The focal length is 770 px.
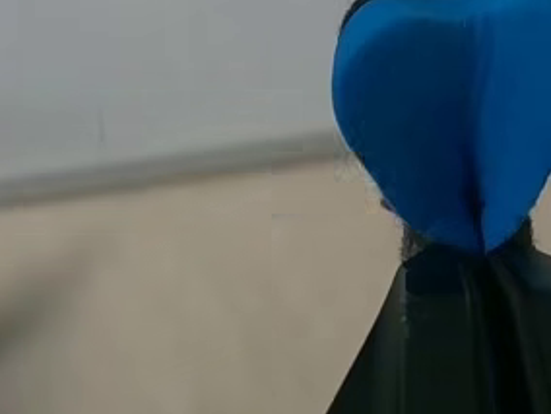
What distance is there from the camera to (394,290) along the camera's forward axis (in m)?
0.081

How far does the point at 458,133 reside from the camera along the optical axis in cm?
8.1

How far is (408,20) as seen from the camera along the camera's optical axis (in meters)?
0.079

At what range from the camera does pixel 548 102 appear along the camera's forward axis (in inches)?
3.11

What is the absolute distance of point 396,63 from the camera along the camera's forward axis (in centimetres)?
8.0

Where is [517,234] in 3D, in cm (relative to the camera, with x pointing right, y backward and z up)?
(2.9, -9.0, -0.3)

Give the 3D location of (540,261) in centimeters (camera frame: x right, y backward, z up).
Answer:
(3.0, -8.4, -0.6)

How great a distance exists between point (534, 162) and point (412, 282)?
0.062ft

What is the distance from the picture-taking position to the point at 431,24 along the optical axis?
7.8 cm

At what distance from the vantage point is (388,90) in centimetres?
8.1

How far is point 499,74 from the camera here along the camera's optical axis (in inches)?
3.09

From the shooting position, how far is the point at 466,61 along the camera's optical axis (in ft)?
0.257

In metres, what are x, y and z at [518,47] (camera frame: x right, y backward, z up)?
(0.026, -0.077, 0.017)

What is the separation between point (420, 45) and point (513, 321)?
0.098ft
